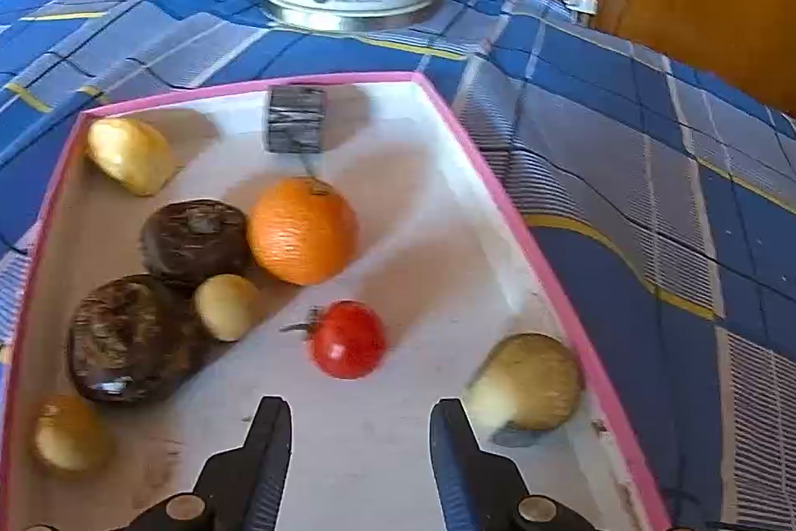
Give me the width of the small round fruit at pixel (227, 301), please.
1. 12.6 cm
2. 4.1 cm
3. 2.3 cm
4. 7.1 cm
3.
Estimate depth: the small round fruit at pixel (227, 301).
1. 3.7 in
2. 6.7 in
2.
